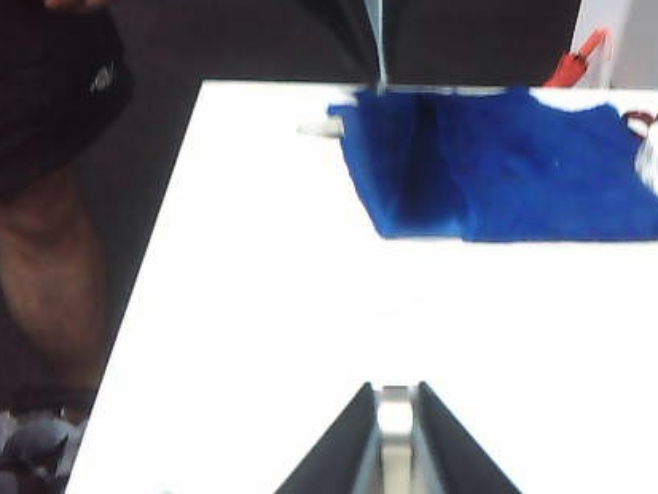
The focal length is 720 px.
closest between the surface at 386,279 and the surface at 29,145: the surface at 386,279
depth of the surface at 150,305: 41.5cm
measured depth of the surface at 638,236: 45.3cm
